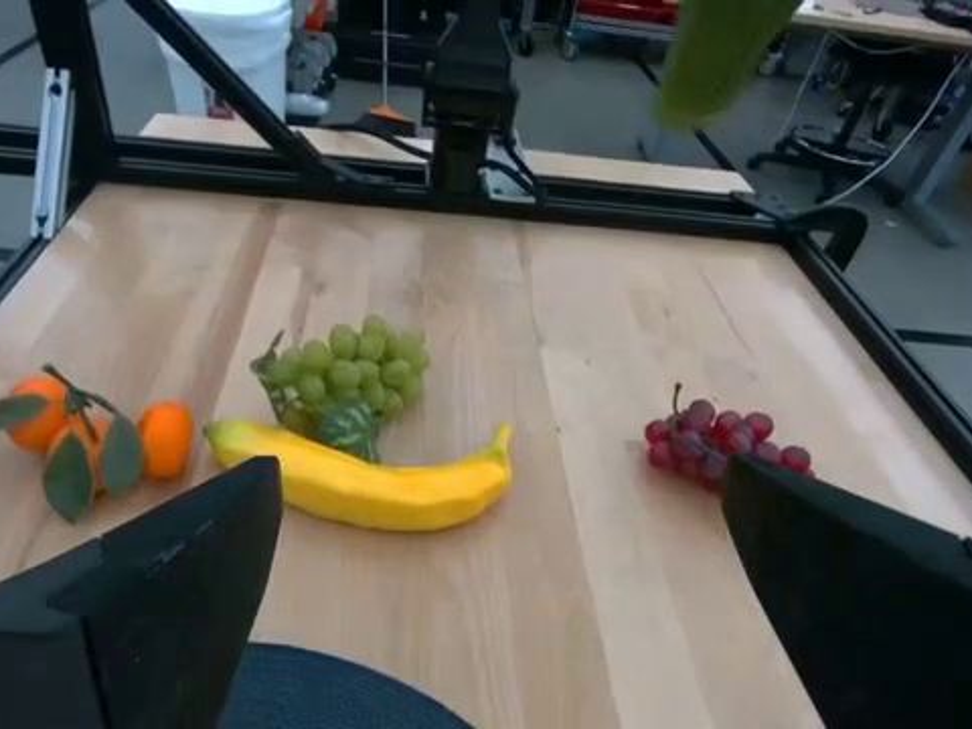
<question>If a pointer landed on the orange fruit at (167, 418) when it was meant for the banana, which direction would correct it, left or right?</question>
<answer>right</answer>
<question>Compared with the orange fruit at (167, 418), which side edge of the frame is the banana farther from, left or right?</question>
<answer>left</answer>
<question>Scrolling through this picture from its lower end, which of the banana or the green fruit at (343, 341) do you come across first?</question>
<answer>the banana</answer>
